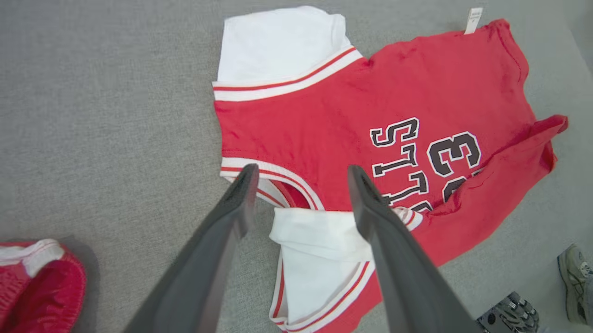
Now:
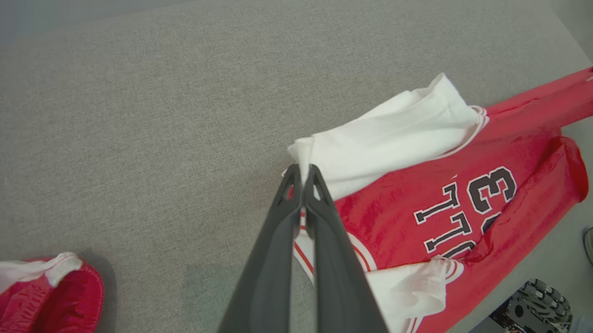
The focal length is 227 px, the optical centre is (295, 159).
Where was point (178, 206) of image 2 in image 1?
[171, 198]
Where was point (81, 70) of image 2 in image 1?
[73, 37]
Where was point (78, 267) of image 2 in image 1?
[60, 257]
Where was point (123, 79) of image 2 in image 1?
[119, 52]
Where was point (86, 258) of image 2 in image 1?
[68, 245]
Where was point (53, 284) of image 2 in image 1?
[32, 274]
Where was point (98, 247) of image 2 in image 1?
[82, 234]
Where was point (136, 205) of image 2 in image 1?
[125, 192]
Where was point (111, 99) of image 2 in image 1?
[104, 73]
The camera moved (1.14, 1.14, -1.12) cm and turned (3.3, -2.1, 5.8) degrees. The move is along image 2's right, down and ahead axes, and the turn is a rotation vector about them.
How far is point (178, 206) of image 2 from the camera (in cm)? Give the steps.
Match in image 1: (171, 198)
Lens distortion: small
With the camera's turn undone = (171, 198) rotated by (-3.3, 2.1, -5.8) degrees = (185, 223)
Shift in y = 223 - 206 = 17 px
Pixels from centre = 223 - 159 = 64 px
Depth = (focal length * move down - pixels from centre * move ahead) / shift = (227 * 1.14 - 64 * (-1.12)) / 17 = (258.78 - (-71.68)) / 17 = 330.46 / 17 = 19.4 cm
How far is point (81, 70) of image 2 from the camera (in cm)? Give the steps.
Match in image 1: (73, 37)
Lens distortion: too large to triangulate
Estimated depth: about 22.6 cm
